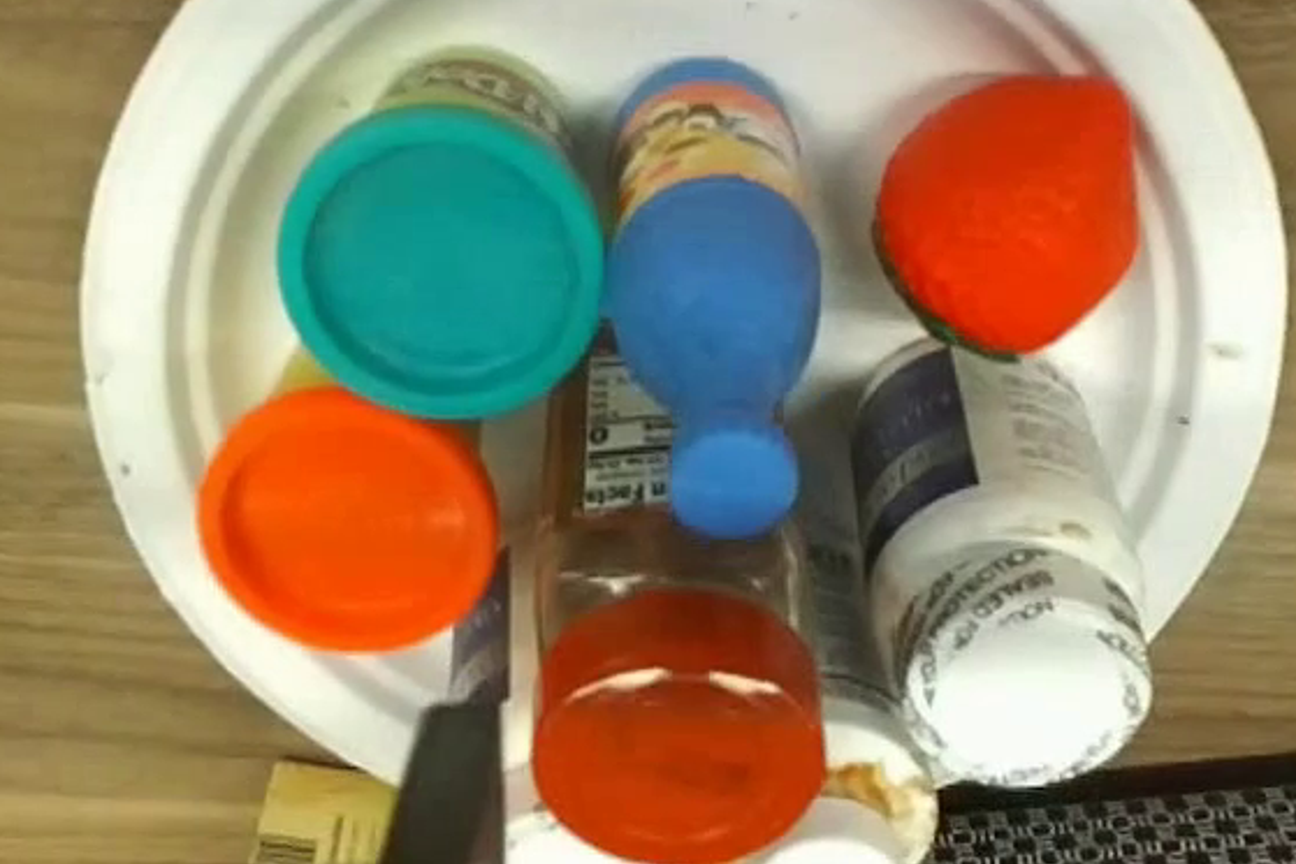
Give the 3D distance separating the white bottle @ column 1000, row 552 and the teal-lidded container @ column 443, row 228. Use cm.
10.1 cm
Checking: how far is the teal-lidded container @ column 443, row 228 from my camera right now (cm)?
26.1 cm
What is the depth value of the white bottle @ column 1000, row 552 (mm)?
269 mm
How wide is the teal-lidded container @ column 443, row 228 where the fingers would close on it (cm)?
5.0 cm
